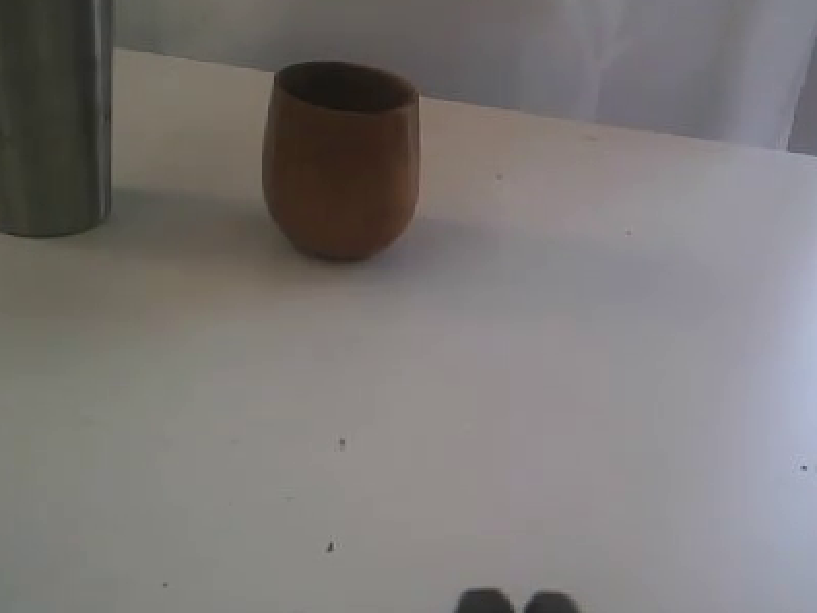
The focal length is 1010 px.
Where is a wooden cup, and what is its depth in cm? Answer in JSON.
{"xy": [339, 159], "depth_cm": 45.7}
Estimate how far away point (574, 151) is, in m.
0.664
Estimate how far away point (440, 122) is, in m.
0.671
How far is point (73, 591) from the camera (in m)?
0.311
